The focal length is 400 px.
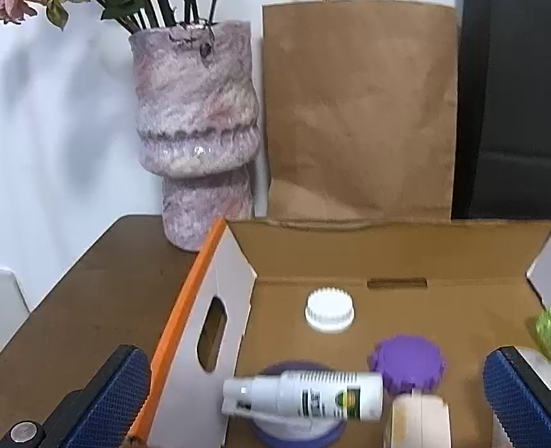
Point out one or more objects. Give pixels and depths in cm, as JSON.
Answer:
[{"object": "cream block", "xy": [417, 427], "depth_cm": 17.8}, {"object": "purple dish", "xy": [296, 434], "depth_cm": 20.9}, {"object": "white cap", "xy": [330, 310], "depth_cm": 30.9}, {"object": "white spray bottle", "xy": [302, 397], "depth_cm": 20.7}, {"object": "purple gear-shaped lid", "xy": [406, 361], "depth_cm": 25.1}]

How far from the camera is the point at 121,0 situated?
0.311 m

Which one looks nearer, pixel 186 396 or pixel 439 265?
pixel 186 396

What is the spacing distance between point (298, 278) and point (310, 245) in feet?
0.124

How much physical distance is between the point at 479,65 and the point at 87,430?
1.257 ft

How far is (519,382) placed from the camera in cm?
7.8

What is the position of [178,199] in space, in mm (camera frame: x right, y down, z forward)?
(-102, -25, 406)

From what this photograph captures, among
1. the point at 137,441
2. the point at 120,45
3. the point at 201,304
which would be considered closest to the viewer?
the point at 137,441

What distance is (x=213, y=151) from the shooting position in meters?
0.365

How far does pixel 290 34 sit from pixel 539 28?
24.7cm

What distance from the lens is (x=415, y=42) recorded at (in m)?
0.341

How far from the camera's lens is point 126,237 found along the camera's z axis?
47.0 cm

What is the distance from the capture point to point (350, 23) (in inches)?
13.78

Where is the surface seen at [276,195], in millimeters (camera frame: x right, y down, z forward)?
(1, -32, 443)

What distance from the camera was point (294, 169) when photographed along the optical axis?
42.9 cm

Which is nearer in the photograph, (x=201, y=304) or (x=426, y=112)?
(x=201, y=304)

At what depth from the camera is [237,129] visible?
1.225 ft

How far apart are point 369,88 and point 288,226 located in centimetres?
16.0
